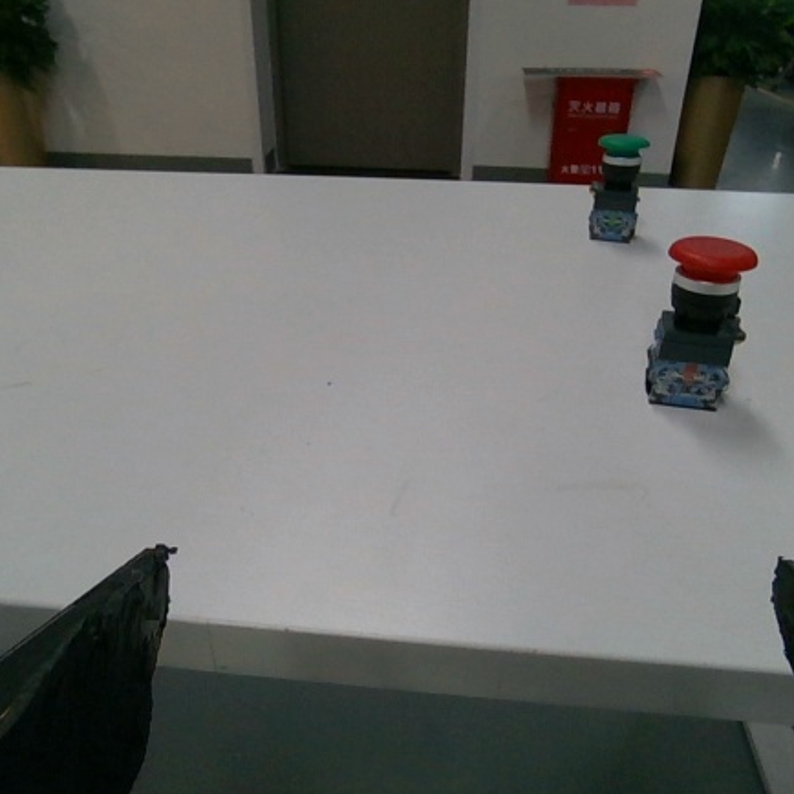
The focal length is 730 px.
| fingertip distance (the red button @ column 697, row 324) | 265 mm. |
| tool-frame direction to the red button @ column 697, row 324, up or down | Down. |
